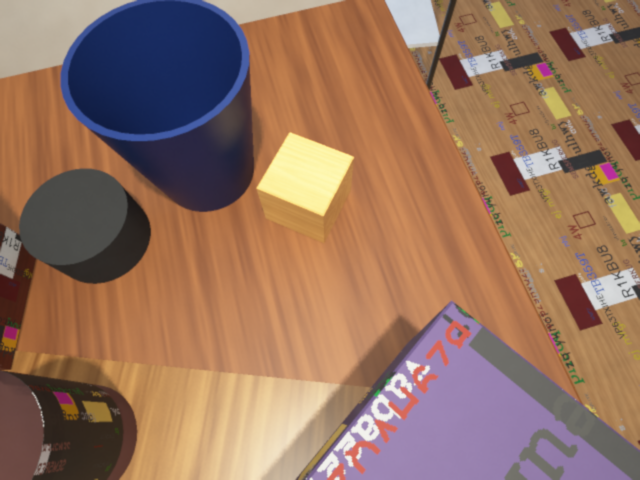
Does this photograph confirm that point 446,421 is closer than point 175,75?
Yes

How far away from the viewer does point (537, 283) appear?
1.104 m

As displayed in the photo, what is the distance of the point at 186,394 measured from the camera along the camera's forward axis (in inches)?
8.17

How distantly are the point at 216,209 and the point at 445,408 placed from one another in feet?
0.548

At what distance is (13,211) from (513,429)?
0.887ft

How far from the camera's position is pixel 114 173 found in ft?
0.841

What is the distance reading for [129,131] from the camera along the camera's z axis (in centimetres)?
21.8

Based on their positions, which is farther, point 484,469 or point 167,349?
point 167,349

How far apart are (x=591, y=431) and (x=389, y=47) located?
0.249m

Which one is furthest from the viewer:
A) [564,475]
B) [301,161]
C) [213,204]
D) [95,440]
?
[213,204]

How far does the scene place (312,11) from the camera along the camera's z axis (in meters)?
0.303

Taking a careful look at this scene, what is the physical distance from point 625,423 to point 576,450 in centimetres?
111.6

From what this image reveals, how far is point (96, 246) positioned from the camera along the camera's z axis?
0.206 m

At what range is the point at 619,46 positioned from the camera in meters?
1.396

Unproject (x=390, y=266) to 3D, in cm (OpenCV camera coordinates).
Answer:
(3.7, 1.4, 23.1)

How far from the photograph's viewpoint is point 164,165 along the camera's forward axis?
185 mm

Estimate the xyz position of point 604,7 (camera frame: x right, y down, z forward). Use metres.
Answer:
(0.956, -0.781, 1.462)
